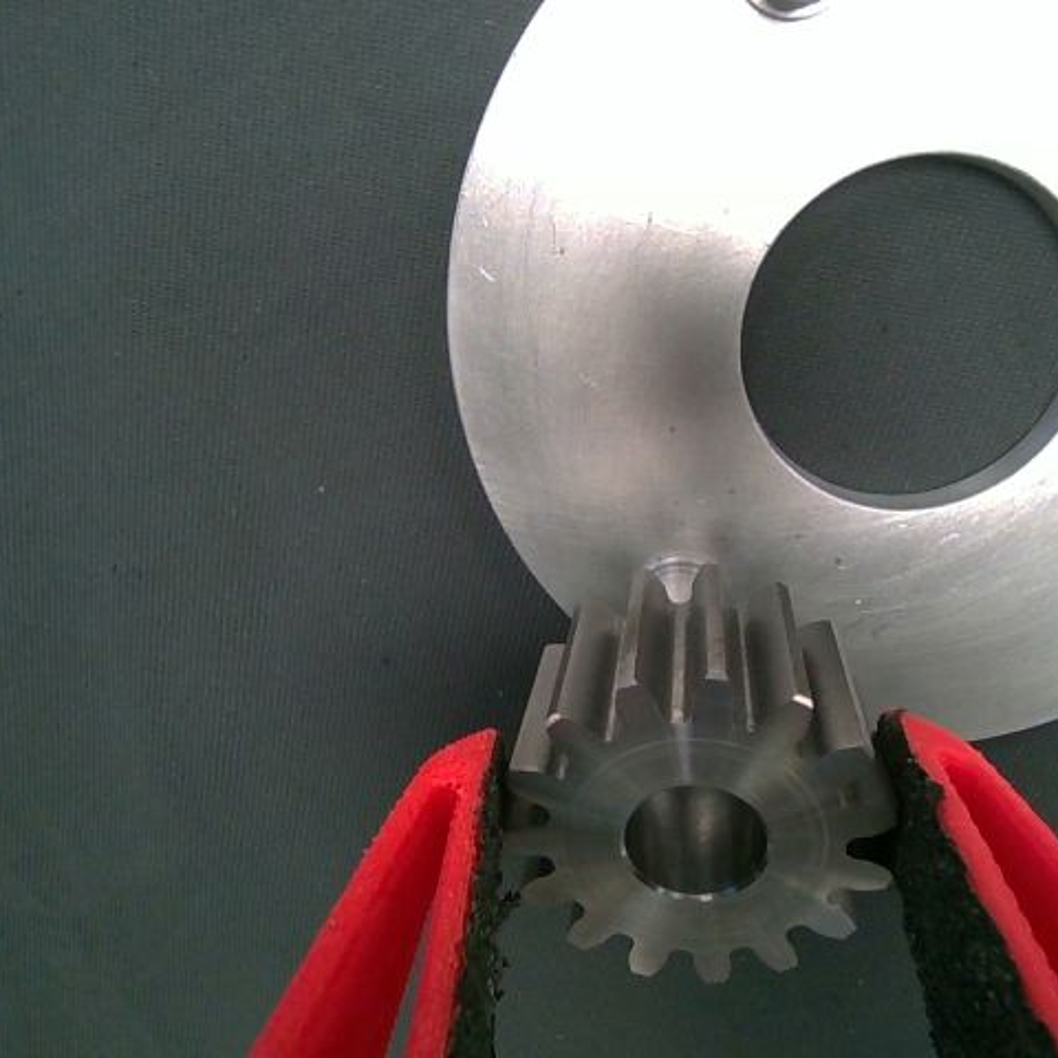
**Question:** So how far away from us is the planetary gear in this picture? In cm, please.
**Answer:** 9.3 cm.

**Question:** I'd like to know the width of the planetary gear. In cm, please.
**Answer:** 3.8 cm.

